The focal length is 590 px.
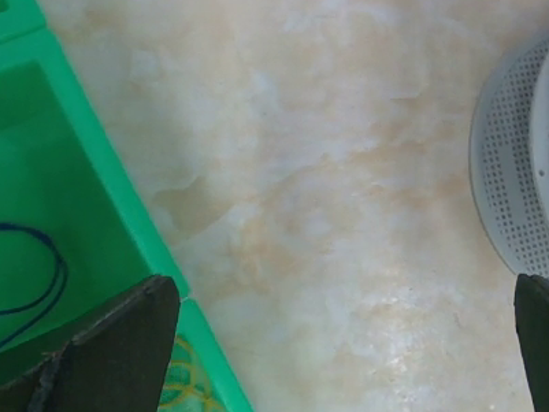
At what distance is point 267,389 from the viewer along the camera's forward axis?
1.076ft

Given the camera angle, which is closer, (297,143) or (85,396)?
(85,396)

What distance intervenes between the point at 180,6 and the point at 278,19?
55mm

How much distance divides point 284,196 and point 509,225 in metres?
0.142

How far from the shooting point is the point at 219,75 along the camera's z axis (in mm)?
336

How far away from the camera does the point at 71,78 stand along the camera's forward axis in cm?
24.4

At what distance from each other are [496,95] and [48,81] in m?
0.263

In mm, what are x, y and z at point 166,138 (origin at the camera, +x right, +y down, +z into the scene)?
(-57, -36, 328)

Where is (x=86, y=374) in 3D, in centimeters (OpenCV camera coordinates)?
(-3.1, 2.8, 10.2)

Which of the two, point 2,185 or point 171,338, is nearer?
point 171,338

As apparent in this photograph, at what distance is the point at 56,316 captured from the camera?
30.6cm

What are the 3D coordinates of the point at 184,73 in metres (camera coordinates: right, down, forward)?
(-0.048, -0.073, 0.332)

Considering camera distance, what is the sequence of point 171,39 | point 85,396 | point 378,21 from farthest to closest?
point 378,21
point 171,39
point 85,396

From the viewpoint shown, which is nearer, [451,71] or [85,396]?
[85,396]

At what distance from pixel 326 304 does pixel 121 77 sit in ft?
0.548

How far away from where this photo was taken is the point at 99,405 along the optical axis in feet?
0.349

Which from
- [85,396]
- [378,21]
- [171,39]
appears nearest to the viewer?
[85,396]

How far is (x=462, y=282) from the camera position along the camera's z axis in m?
0.355

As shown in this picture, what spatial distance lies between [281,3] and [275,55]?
1.24 inches

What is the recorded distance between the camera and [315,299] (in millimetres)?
337

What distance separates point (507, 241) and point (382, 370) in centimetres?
11.1

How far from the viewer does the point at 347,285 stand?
341 mm

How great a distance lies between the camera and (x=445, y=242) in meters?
0.355
